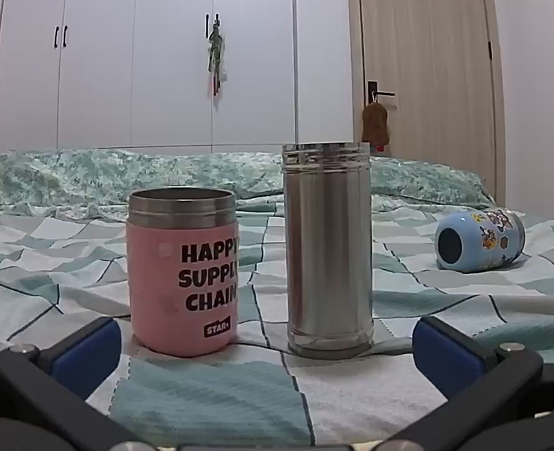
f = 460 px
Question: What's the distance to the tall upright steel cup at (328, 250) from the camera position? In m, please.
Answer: 0.30 m

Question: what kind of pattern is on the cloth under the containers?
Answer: it has a checked pattern of white and green patches with dark lines.

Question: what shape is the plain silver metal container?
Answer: a tall cylinder

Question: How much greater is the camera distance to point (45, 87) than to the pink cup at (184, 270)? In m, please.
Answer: 1.88 m

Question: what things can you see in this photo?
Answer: a pink cup, a silver metal container, a light blue cup on its side, a bed, white cabinets, a wooden door and gripper fingers

